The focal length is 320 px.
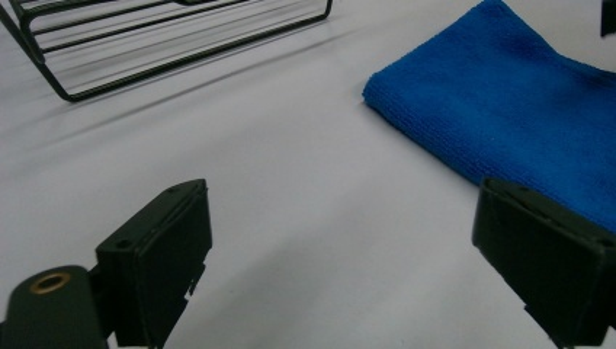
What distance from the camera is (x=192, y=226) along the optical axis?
0.080 meters

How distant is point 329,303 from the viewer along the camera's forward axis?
0.134m

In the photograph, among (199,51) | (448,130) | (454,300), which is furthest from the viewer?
(199,51)

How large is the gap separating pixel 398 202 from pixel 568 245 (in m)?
0.102

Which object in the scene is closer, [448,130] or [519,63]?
[448,130]

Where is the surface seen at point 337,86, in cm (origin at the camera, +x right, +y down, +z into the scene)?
(2.0, -6.0, 21.5)

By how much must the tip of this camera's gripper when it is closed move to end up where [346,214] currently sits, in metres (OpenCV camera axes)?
(0.010, 0.013, 0.046)

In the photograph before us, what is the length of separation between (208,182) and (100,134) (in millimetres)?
70

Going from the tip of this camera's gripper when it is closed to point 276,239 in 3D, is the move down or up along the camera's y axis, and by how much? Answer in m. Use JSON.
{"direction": "down", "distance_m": 0.023}

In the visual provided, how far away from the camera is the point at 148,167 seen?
16.5 cm

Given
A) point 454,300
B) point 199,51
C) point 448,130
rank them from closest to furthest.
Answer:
1. point 454,300
2. point 448,130
3. point 199,51

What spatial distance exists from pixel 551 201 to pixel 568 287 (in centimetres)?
2.1

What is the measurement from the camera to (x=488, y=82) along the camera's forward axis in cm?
21.6

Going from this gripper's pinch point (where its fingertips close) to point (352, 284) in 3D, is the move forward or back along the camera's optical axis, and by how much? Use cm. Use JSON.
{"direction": "forward", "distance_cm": 2.6}

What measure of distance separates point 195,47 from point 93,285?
0.668 ft

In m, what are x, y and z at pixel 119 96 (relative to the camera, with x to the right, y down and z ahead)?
(-0.116, -0.048, 0.192)

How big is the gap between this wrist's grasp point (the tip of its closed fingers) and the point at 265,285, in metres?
0.054

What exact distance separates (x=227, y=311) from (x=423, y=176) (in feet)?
0.402

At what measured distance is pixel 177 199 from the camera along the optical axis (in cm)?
8.0

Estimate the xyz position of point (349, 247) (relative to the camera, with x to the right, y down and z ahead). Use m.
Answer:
(0.019, 0.034, 0.149)

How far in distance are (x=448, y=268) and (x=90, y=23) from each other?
0.287 meters

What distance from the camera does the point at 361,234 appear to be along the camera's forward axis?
15.3 cm

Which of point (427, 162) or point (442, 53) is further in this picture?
point (442, 53)

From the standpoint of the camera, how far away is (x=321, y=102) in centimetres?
20.5

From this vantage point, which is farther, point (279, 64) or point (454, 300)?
point (279, 64)

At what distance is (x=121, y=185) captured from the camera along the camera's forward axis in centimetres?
15.7

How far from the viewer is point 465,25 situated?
0.776 ft
